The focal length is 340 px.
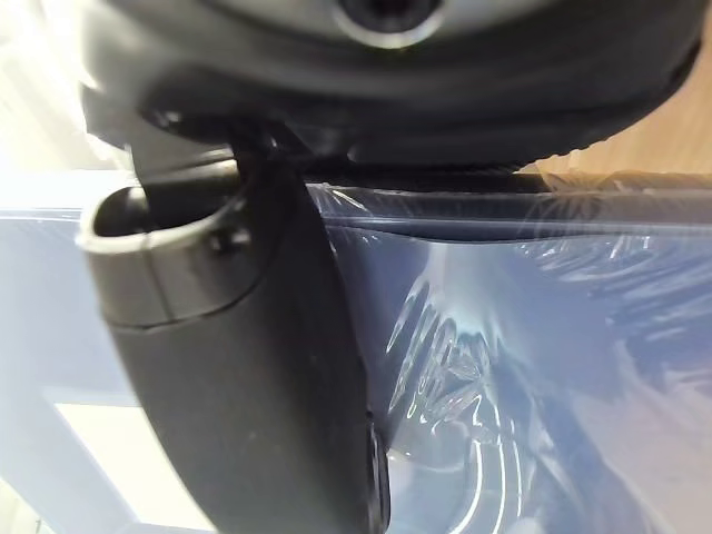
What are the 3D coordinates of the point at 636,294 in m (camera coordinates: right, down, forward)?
(0.055, 0.004, 0.067)

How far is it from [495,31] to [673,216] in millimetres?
52

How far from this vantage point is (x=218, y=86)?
3.9 cm

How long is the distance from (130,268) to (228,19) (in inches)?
1.12

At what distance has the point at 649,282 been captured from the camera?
0.215 feet

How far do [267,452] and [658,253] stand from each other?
0.077 meters

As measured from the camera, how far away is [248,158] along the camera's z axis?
44 millimetres

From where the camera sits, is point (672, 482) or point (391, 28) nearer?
point (391, 28)

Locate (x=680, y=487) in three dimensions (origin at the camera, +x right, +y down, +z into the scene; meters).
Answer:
(0.088, 0.060, 0.091)

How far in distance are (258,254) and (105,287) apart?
0.061 ft

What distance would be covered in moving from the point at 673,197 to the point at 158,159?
86 millimetres

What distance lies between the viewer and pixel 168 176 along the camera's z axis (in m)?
0.044

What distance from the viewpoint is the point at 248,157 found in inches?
1.72

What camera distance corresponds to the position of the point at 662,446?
8.5 centimetres

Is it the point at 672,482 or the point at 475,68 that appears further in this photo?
the point at 672,482

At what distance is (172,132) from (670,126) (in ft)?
0.559

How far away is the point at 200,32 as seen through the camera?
1.31 inches

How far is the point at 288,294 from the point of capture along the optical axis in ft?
0.155

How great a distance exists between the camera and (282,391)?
0.048 meters

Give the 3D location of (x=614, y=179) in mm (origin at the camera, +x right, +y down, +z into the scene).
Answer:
(47, -18, 63)
